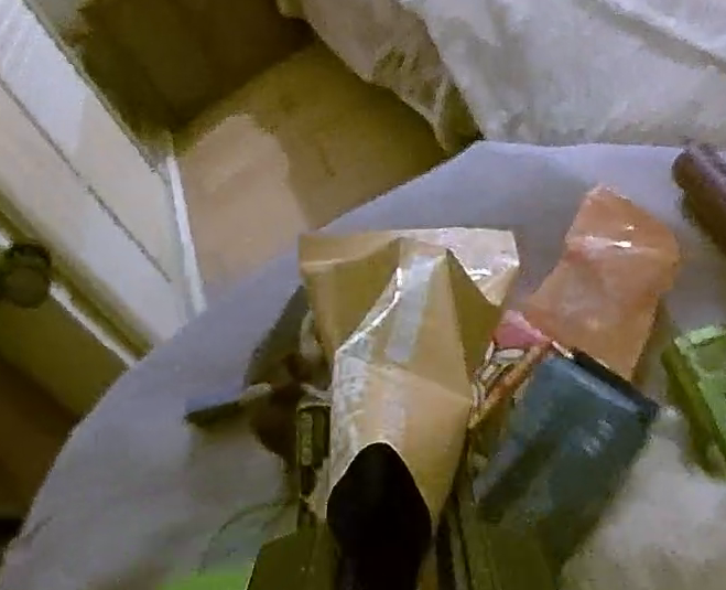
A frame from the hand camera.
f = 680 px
(1) Guess how far the surface at (290, 223) is from the lens.
Options: 31 inches | 56 inches | 100 inches
Solution: 56 inches
(2) If you measured from the camera, how much farther would the surface at (10, 59) be than the surface at (418, 581)?
Options: 86 inches | 8 inches | 18 inches | 40 inches
Solution: 40 inches
(3) Which one is less deep in the scene, the surface at (168, 556) or the surface at (369, 51)?
Options: the surface at (168, 556) | the surface at (369, 51)
Solution: the surface at (168, 556)
(4) Tell me the distance between the surface at (290, 223) and the surface at (168, 556).
Options: 94 inches | 198 inches | 45 inches | 416 inches
Solution: 45 inches
(5) Give the range difference of the surface at (168, 136) relative to the surface at (446, 21).
Options: 72 inches | 51 inches
Solution: 51 inches
